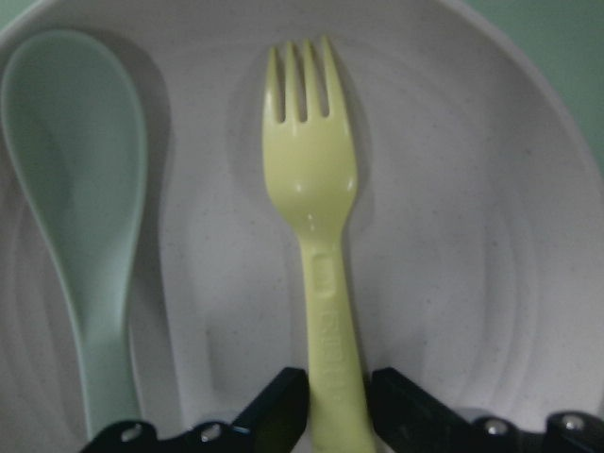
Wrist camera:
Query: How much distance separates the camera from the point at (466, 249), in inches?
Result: 5.3
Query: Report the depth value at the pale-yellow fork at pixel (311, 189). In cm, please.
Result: 12.4
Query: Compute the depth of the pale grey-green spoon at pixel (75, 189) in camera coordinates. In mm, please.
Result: 134
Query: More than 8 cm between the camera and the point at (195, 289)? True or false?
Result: true
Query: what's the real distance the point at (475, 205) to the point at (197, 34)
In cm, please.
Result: 9.4
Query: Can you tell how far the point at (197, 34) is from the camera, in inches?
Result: 4.8
